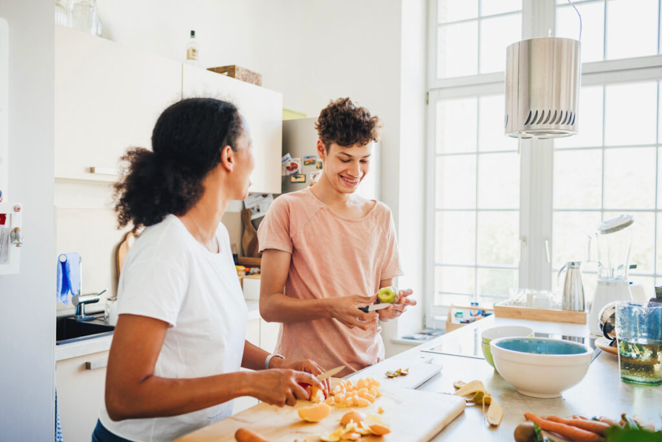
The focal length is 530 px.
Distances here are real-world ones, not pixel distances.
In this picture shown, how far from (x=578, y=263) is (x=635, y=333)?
95 cm

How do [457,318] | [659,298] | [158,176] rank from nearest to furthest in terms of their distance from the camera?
[158,176] → [659,298] → [457,318]

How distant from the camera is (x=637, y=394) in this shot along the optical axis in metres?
1.28

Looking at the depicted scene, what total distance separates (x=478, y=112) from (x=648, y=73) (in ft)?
3.33

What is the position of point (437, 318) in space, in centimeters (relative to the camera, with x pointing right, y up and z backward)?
(76, -70, -383)

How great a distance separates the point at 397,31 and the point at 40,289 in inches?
107

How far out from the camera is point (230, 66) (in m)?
3.06

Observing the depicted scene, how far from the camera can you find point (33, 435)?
5.42 ft

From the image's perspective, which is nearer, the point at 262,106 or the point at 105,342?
the point at 105,342

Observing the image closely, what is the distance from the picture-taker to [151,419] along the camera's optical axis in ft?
3.34

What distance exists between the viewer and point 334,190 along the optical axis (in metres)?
1.68

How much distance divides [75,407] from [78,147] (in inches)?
40.9

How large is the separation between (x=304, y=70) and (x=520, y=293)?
231cm

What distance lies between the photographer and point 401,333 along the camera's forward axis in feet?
11.7

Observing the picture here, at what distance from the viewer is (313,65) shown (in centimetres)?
389

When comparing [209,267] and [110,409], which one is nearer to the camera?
[110,409]

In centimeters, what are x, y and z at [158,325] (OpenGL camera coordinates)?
(-29, -18, -90)

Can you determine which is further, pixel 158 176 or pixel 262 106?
pixel 262 106

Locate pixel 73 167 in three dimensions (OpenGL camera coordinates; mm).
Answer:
(-1072, 225, -2227)

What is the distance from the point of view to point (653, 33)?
10.4 ft

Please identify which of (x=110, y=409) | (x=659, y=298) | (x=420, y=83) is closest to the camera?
(x=110, y=409)

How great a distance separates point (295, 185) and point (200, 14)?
1.17m

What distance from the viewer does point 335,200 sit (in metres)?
1.68
